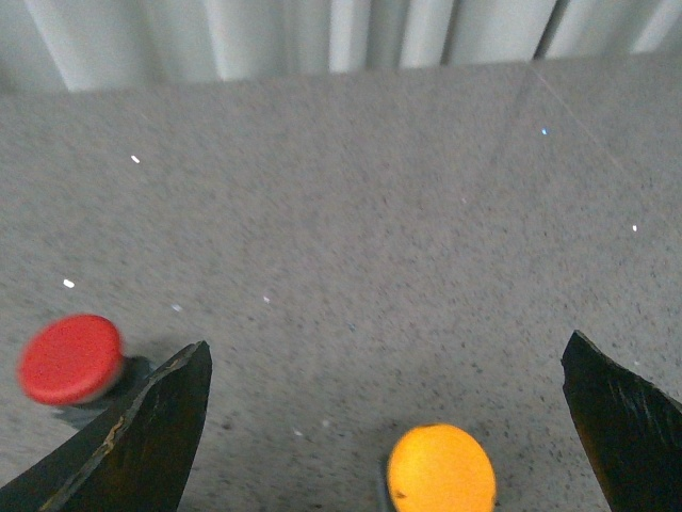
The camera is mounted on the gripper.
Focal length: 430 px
Q: Looking at this photo, would you say pixel (488, 188) is nearer to the camera than the red-capped button at (70, 358)?
A: No.
Q: Along the viewing direction, how far away is pixel (274, 68) (inches)? A rough figure will do.
A: Approx. 18 in.
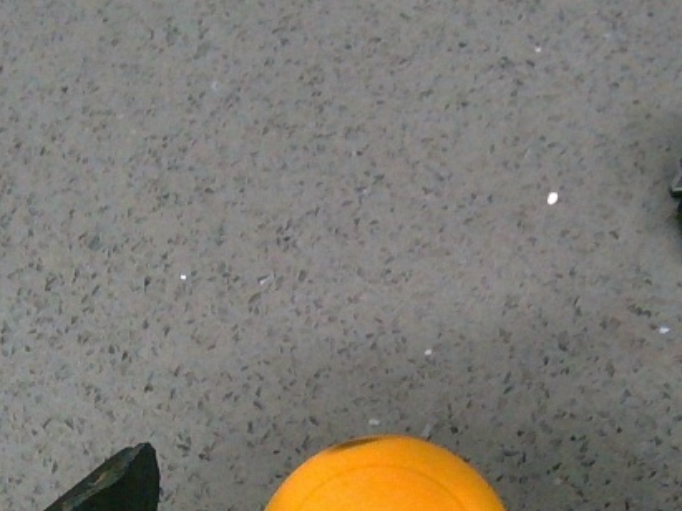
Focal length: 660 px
Q: Along the viewing direction, how far away is pixel (274, 73) (inches)? A rough figure will do.
A: Approx. 9 in.
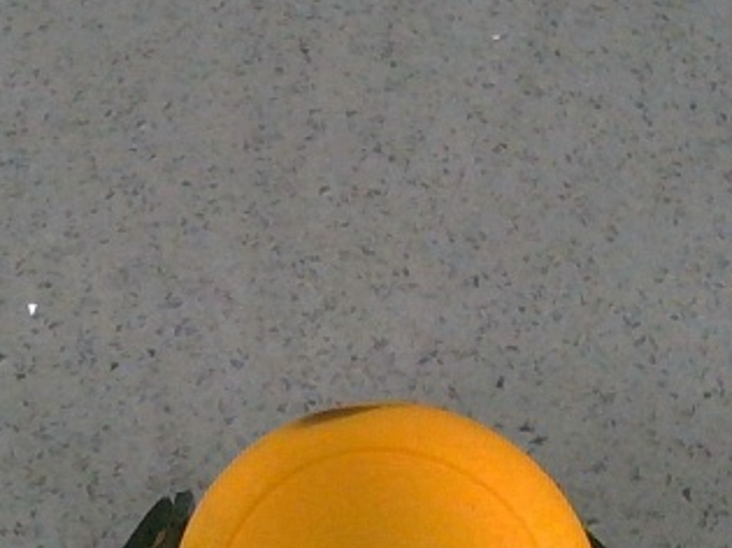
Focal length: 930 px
Q: Along the viewing direction, how far away is pixel (49, 149) (inches)? A rough figure will do.
A: Approx. 11 in.
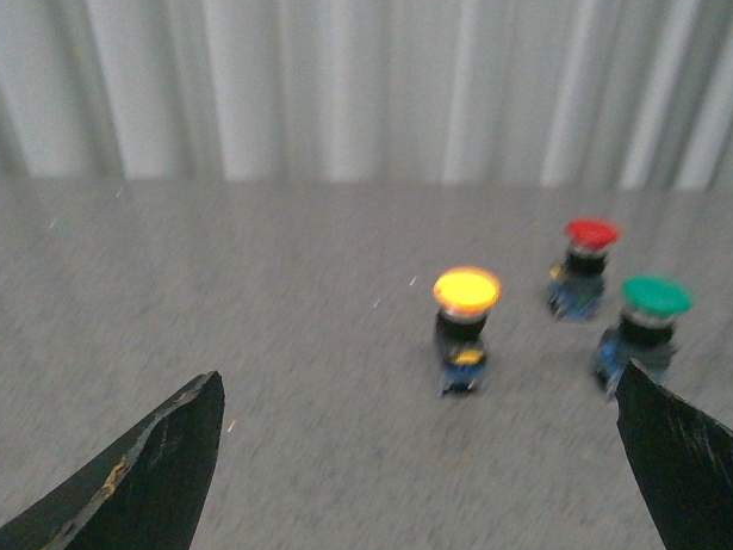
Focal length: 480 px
Q: Along the viewing direction, how far away is the upright yellow button at (466, 295) (inches)? A rough figure will do.
A: Approx. 11 in.
